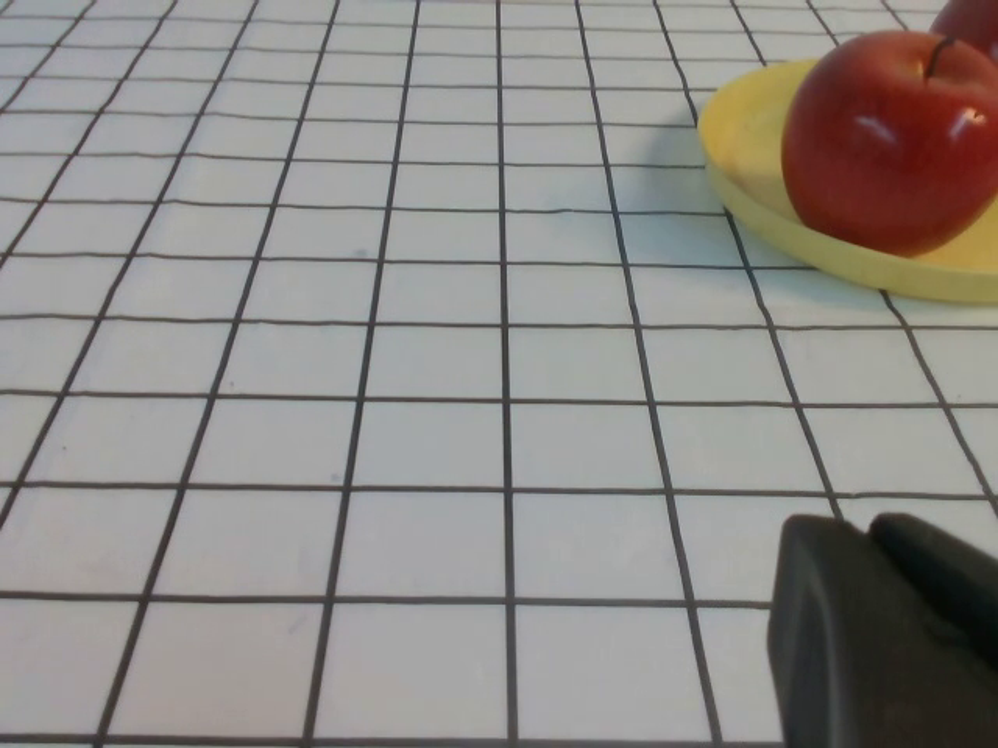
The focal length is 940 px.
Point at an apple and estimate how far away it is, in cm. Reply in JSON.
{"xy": [889, 156], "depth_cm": 33.1}
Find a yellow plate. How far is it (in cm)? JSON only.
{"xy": [743, 117], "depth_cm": 45.0}
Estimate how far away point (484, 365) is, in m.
0.33
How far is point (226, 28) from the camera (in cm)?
54.3
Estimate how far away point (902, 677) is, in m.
0.07
